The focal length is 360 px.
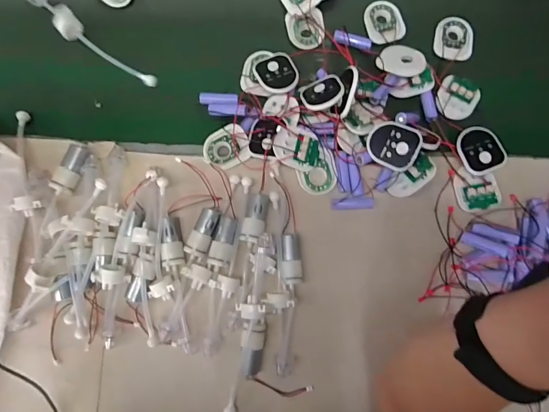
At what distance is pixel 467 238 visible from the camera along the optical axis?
43.6 centimetres

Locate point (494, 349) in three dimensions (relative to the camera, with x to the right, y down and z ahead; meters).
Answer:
(0.150, 0.099, 0.244)

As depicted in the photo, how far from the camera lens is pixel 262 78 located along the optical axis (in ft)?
1.512

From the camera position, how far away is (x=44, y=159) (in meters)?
0.458

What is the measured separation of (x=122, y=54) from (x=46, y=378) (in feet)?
1.559

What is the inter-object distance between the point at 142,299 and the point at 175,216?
0.341 ft

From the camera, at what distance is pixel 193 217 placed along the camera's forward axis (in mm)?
452

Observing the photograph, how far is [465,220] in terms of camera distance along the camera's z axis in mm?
445

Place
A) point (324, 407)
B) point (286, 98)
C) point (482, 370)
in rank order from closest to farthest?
1. point (482, 370)
2. point (324, 407)
3. point (286, 98)

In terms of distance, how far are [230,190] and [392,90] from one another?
0.246m

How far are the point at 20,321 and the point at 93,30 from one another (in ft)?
1.389

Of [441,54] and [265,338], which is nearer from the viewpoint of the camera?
[265,338]

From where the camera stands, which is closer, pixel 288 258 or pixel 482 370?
pixel 482 370

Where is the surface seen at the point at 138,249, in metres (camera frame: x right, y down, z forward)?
(-0.162, 0.052, 0.429)

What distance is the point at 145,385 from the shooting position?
1.380 feet

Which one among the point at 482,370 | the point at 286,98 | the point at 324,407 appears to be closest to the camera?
the point at 482,370

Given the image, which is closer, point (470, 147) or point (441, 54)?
point (470, 147)

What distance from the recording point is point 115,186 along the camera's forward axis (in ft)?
1.467

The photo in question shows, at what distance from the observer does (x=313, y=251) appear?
1.446 ft

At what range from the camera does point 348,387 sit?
416 mm

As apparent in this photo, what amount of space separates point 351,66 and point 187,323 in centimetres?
35.8

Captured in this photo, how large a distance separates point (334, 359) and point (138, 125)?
47.7cm

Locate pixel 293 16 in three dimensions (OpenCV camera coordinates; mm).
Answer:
(25, -250, 499)
